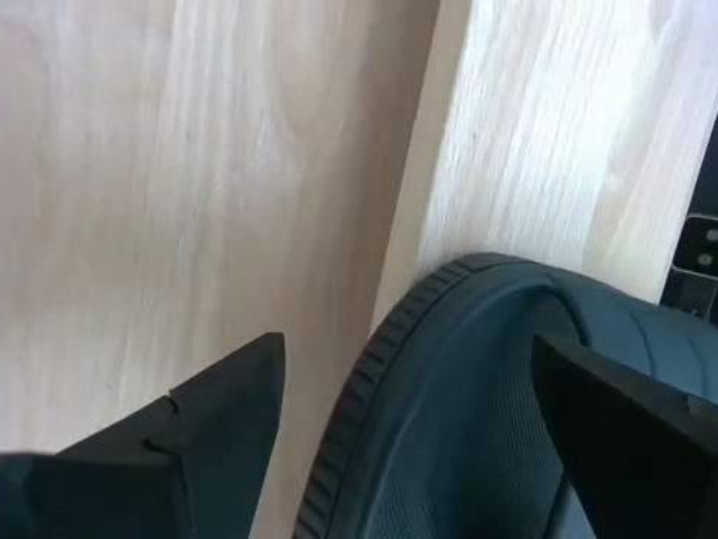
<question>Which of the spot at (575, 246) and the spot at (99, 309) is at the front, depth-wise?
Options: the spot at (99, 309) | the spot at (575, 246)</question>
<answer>the spot at (99, 309)</answer>
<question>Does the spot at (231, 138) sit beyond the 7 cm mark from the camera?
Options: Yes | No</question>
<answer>Yes</answer>
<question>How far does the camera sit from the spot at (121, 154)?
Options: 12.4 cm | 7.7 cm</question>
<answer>12.4 cm</answer>
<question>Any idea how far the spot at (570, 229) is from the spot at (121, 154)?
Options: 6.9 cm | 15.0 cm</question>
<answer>15.0 cm</answer>
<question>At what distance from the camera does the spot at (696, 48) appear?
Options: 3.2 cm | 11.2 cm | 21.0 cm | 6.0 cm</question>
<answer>21.0 cm</answer>
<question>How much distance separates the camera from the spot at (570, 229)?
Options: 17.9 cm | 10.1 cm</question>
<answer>17.9 cm</answer>
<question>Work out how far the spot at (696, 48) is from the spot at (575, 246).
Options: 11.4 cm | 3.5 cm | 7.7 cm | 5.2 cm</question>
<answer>11.4 cm</answer>
